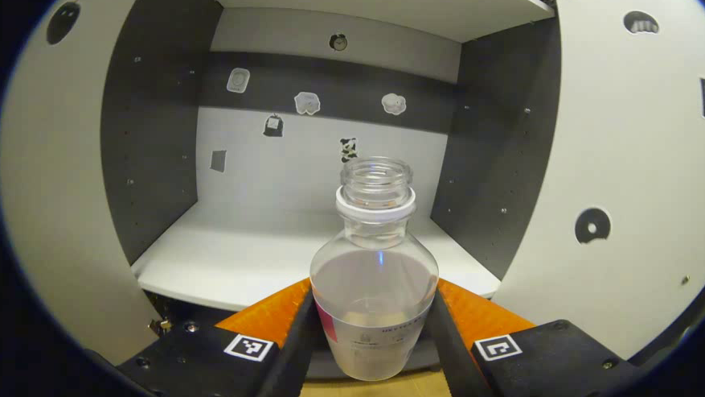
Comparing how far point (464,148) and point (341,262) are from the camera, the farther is point (464,148).
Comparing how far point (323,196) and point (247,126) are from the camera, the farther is point (323,196).
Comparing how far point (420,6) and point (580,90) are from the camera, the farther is point (420,6).
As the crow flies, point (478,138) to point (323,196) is 29.5 centimeters.
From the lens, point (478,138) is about 36.0 centimeters away.
